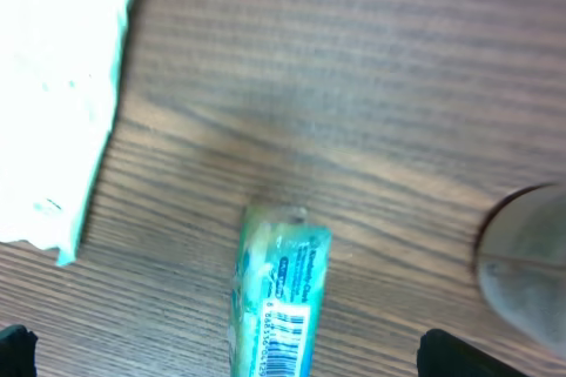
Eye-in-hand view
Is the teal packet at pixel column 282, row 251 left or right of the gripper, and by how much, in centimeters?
Looks like 1.5 cm right.

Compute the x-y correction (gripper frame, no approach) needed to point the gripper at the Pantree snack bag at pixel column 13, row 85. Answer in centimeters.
Shift 8.9 cm left and 5.3 cm up.

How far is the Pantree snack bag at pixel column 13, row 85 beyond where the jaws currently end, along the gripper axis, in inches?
3.3 in forward.

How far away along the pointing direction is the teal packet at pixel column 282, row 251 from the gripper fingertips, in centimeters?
Roughly 3.4 cm.

